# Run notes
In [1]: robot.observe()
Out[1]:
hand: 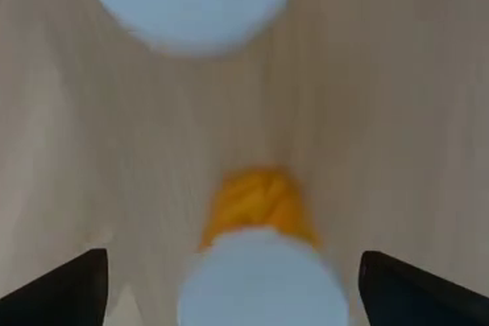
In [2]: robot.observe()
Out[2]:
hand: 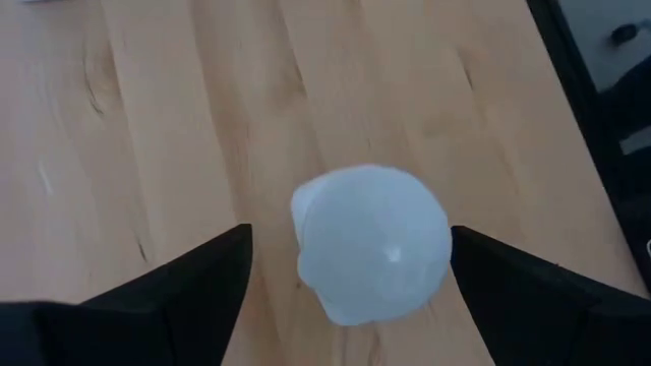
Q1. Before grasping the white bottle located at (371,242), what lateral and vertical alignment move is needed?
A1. right: 0.1 cm; up: 1.2 cm

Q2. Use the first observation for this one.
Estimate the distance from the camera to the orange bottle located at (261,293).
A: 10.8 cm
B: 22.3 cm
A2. A: 10.8 cm

